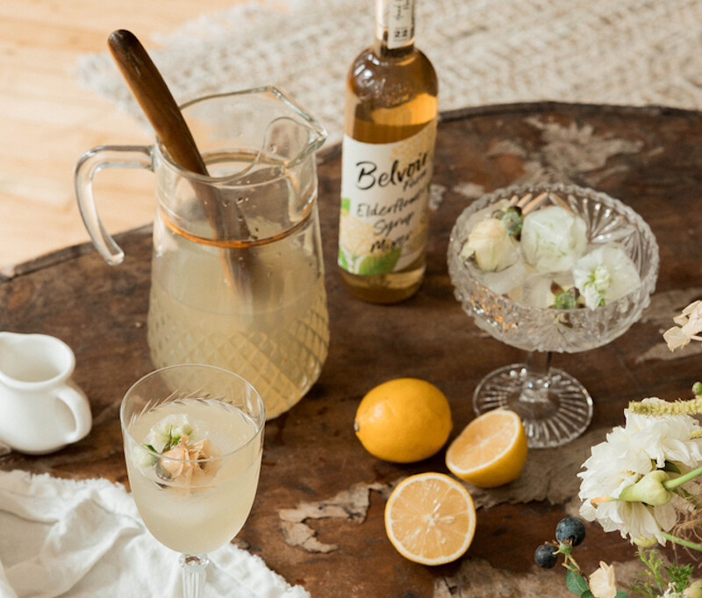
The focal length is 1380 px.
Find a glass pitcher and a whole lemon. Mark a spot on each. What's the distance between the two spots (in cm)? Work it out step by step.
Glass pitcher: pixel (233, 242), depth ≈ 96.8 cm
Whole lemon: pixel (404, 420), depth ≈ 99.8 cm
Offset in the image plane ≈ 17.6 cm
Depth offset = 99.8 - 96.8 = 3.0 cm
Distance = √(offset in the image plane² + depth offset²) = √(17.6² + 3.0²) = 17.9 cm
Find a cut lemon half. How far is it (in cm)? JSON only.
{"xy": [430, 518], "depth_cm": 96.6}
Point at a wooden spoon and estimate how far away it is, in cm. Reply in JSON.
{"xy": [176, 139], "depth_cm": 94.9}
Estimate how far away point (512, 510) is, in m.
0.994
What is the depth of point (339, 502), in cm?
99.6
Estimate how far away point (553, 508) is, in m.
0.997
